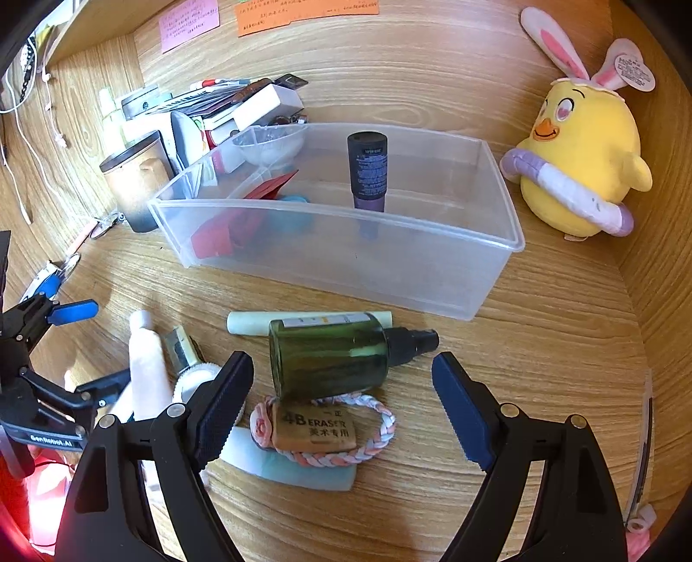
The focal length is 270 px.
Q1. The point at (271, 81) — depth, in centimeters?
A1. 27.7 centimeters

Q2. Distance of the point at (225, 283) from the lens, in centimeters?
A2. 20.7 centimeters

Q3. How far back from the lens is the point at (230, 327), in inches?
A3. 6.5 inches

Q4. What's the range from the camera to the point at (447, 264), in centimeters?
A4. 13.3 centimeters

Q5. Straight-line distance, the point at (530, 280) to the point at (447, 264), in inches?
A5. 4.4 inches

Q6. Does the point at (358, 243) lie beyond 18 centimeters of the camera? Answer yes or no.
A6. no

